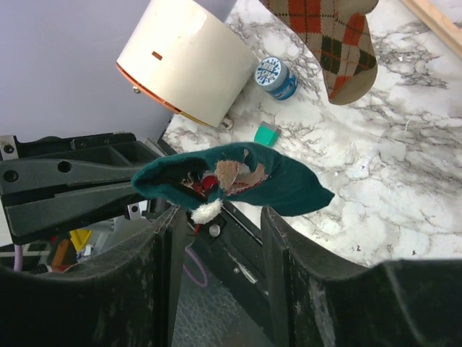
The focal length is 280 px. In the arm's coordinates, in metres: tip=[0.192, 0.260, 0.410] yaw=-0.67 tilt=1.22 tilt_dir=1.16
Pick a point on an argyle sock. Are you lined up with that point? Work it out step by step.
Argyle sock: at (333, 28)
Going straight down, the gripper lands at: (371, 239)
Error right in the image ≈ 0.040 m, ignoring height (the point only appears left of the landing spot because of the viewpoint)
Error up in the image ≈ 0.193 m
Image right, in the arm's axes = (cos(yaw), sin(yaw)) = (cos(-0.67), sin(-0.67)) = (0.784, -0.621)
Image up, in the arm's axes = (-sin(yaw), cos(yaw)) = (0.621, 0.784)
Move = error right * image right + error up * image up = 0.040 * (0.784, -0.621) + 0.193 * (0.621, 0.784) = (0.151, 0.126) m
Goal = tip + move = (0.192, 0.260) + (0.151, 0.126) = (0.343, 0.386) m
Length of the move = sqrt(0.151^2 + 0.126^2) = 0.197 m
Lined up (within 0.02 m)? 0.197 >= 0.02, so no
